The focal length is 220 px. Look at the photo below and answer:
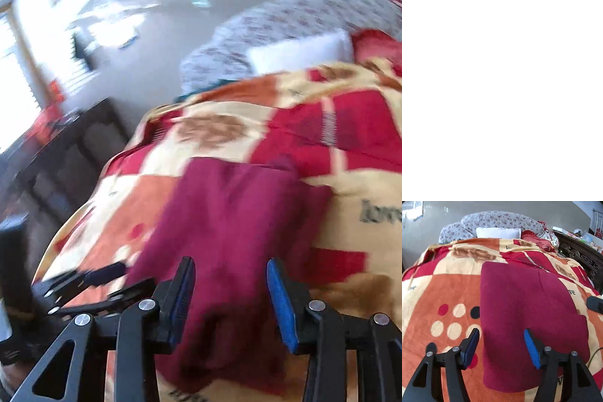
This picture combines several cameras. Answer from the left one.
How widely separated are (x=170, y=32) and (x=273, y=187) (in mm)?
1448

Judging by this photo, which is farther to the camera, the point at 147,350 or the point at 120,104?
the point at 120,104

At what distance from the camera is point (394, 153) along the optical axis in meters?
0.209

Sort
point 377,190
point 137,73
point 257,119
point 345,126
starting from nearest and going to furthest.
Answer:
point 377,190 < point 345,126 < point 257,119 < point 137,73

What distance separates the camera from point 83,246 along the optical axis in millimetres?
414

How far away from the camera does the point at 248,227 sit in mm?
187

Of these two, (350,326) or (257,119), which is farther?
(257,119)

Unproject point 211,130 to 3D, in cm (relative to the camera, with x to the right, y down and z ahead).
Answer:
(1.9, -14.9, 45.6)

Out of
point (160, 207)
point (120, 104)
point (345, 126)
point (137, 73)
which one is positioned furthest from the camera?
point (120, 104)

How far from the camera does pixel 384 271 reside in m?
0.143

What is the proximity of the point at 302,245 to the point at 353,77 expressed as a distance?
1.513 ft

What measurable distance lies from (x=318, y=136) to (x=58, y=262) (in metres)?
0.571

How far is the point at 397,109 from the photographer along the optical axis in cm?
25.8

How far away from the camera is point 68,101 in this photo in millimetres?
1907

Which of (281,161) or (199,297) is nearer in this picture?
(199,297)

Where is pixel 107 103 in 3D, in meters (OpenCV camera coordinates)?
(-0.836, -0.844, 1.691)

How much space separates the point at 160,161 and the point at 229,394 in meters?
0.416

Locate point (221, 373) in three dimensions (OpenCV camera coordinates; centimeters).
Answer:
(1.1, 14.0, 14.1)

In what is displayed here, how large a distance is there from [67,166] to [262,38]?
2.288 meters

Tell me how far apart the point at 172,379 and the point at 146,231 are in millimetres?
271

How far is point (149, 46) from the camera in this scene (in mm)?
1244

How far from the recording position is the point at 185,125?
519 millimetres

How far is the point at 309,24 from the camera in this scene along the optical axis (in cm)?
59.3
